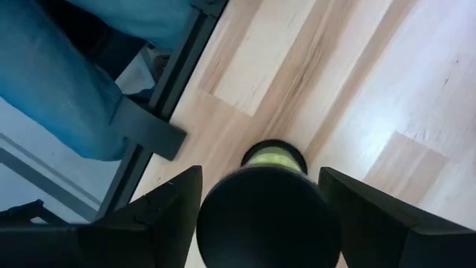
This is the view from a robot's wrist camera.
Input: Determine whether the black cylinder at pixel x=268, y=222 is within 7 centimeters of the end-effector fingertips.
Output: Yes
